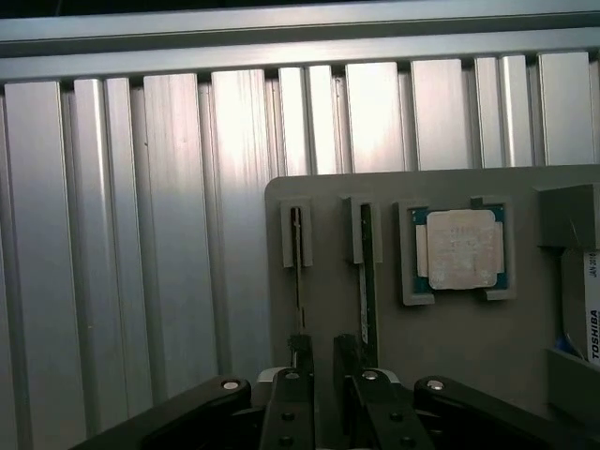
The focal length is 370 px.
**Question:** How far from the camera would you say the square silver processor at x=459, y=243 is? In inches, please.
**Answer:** About 7.9 inches.

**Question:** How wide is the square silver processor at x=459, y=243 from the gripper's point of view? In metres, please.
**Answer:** I'd put it at 0.048 metres.

